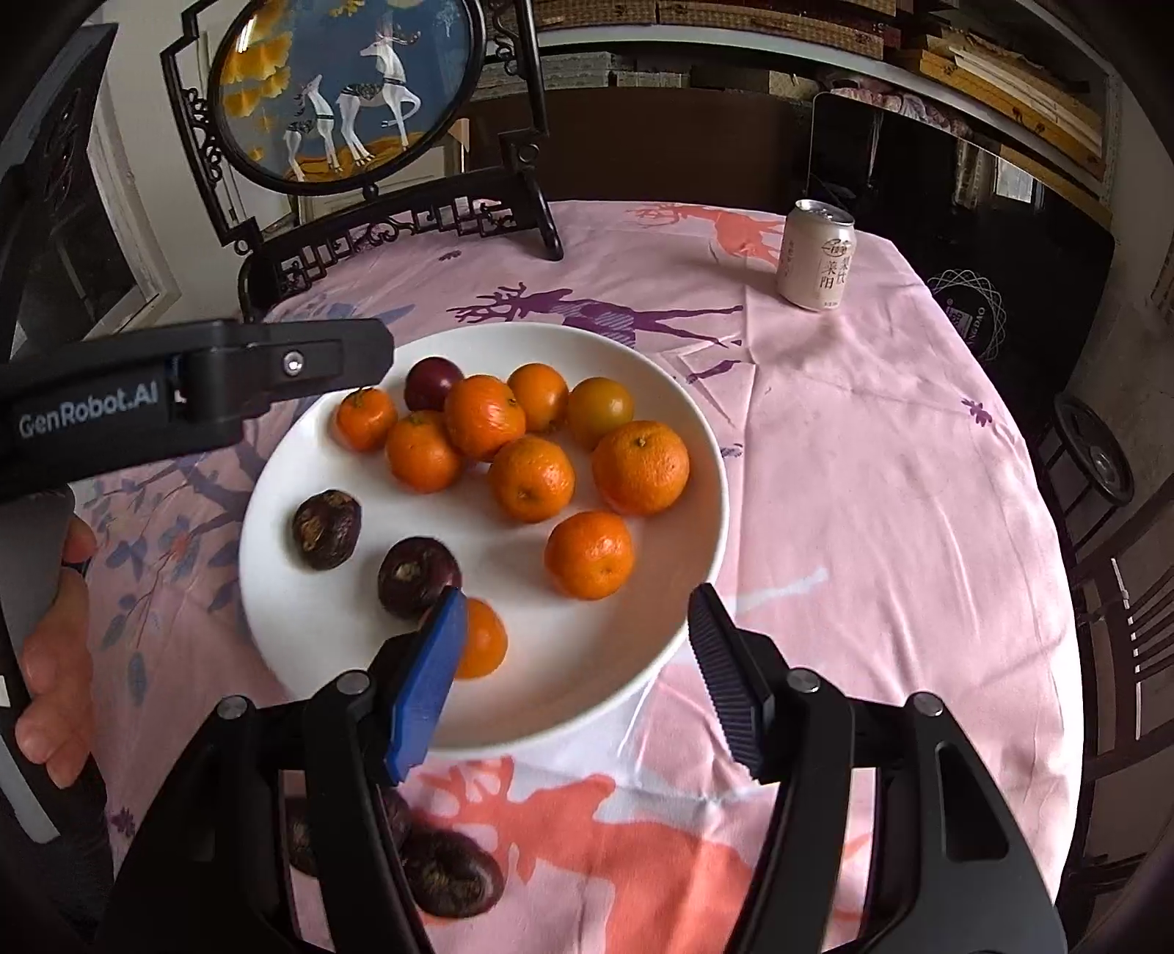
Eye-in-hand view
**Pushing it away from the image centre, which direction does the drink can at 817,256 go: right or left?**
right

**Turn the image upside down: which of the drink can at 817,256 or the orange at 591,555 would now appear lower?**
the drink can

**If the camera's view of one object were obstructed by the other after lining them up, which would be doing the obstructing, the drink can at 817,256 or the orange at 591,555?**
the orange

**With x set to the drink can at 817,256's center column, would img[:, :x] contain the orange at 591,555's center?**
yes

